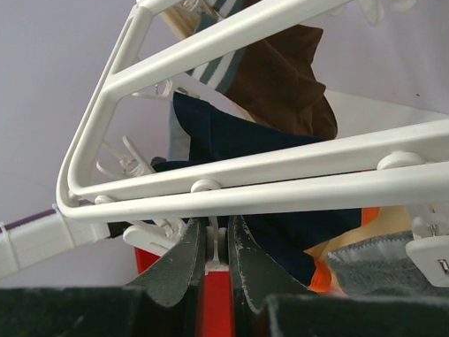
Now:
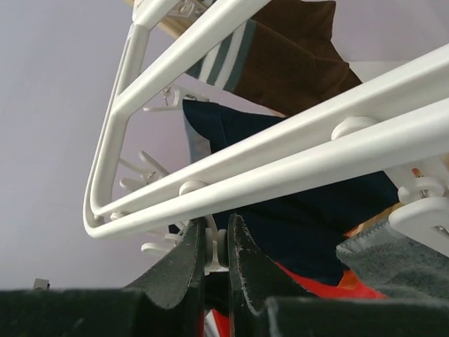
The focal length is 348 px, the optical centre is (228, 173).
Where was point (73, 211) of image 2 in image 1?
[15, 181]
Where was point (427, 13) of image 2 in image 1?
[399, 63]
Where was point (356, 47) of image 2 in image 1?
[329, 77]
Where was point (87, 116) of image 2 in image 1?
[52, 84]
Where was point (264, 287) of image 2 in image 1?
on the gripper
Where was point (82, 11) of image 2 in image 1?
out of view
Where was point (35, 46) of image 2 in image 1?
out of view
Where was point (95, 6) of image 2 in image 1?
out of view
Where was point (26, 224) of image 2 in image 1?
out of view
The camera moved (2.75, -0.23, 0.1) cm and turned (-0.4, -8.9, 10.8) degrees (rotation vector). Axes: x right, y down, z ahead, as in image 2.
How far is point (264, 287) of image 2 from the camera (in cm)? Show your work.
Same point in image 1: it moves with the camera, so can't triangulate
Depth ≈ 7.5 cm
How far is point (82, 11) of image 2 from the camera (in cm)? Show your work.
Same point in image 1: out of view, so can't triangulate
Depth ≈ 64.3 cm
